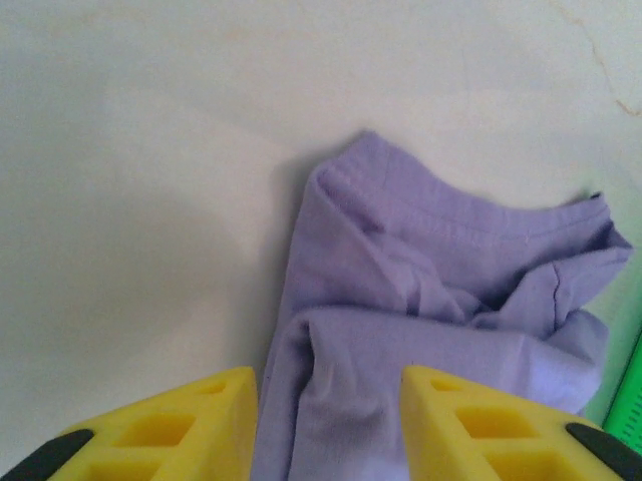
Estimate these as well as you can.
Question: the lavender cloth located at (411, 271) relative to the jaws, all three axes please
Measure in cm. Answer in a sentence.
Answer: Travel 3.0 cm right, 0.2 cm up and 5.2 cm forward.

